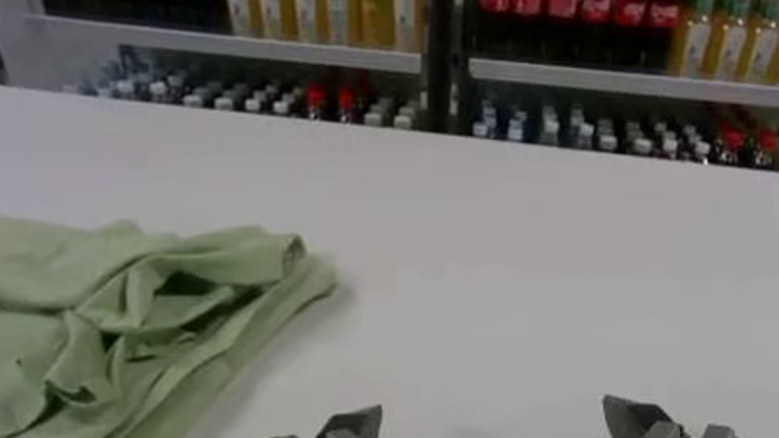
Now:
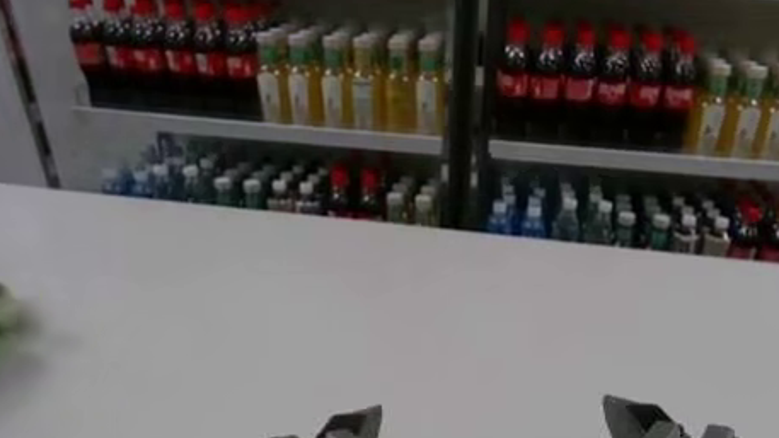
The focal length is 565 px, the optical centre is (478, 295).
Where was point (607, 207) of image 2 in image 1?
[589, 130]
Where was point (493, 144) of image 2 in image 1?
[474, 62]
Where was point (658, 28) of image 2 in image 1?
out of view
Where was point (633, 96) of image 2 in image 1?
[617, 12]
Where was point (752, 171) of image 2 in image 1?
[735, 94]
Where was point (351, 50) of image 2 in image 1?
out of view
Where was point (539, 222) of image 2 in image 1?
hidden
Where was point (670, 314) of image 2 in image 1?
[646, 213]
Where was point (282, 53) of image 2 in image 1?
out of view
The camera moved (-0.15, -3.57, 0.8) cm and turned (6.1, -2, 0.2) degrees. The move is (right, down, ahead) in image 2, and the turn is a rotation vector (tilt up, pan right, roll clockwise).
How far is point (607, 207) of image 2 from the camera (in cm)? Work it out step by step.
Match in image 1: (589, 130)
Lens distortion: small
With the camera's turn undone = (589, 130) rotated by (-6.1, 2, -0.2) degrees = (606, 192)
Shift in y = 192 - 207 = -15 px
Pixels from centre = 192 - 295 = -103 px
Depth = (focal length × move down - pixels from centre × move ahead) / shift = (565 × (-3.57) - (-103) × 0.8) / (-15) = (-2017.05 - (-82.4)) / (-15) = -1934.65 / (-15) = 129.0 cm
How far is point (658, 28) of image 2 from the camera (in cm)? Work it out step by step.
Match in image 1: out of view, so can't triangulate
Depth ≈ 139.6 cm
